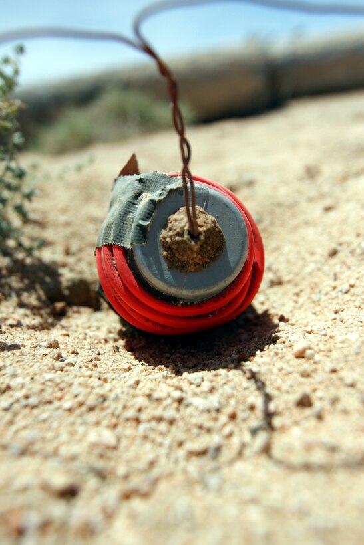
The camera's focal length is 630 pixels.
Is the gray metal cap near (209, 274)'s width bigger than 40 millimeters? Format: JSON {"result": true}
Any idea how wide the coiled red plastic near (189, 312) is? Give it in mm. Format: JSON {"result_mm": 89}
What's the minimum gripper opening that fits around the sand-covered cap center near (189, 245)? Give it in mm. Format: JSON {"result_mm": 34}
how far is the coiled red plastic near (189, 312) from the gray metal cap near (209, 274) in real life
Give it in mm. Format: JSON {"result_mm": 24}
